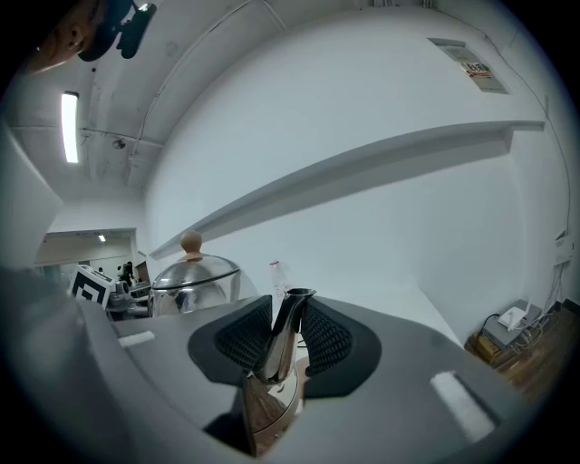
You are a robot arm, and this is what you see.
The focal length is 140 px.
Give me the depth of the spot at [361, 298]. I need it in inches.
25.0

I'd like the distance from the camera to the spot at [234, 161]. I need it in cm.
75.1

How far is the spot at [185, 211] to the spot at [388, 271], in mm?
1544

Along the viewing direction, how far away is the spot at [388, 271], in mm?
574

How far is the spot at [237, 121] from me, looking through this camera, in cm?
73.9

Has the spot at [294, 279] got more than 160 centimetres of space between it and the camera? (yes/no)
no

